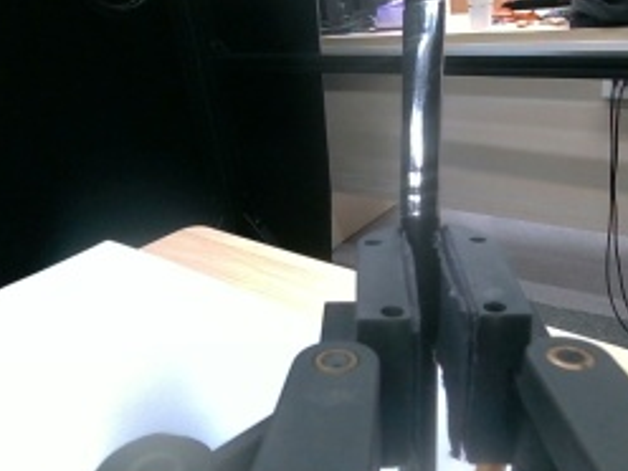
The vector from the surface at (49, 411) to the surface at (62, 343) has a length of 0.08 meters.
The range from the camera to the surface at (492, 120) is 1.39 meters.
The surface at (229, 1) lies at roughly 1.39 meters from the camera.
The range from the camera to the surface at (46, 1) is 1.25 meters.
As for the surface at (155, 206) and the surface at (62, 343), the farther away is the surface at (155, 206).
